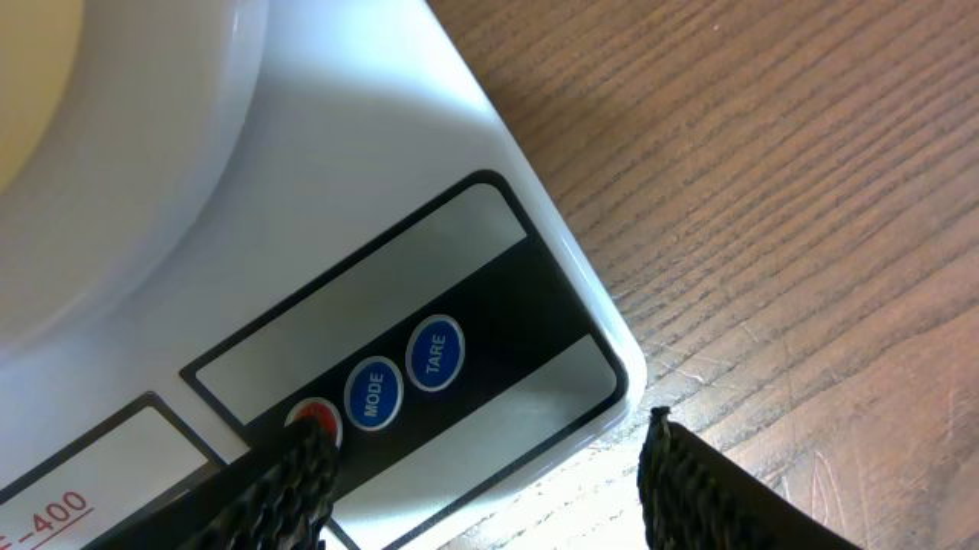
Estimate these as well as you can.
how far forward along the approach axis is the white scale at column 372, row 297 relative to the finger tips
Answer in cm. Use a full sentence.
=> The forward offset of the white scale at column 372, row 297 from the gripper's fingertips along the approach axis is 0.9 cm.
My fingers vs the white scale at column 372, row 297: how far apart, left to right? Answer in cm. Use a full sentence.
=> The lateral offset of the white scale at column 372, row 297 from the gripper fingertips is 2.1 cm left.
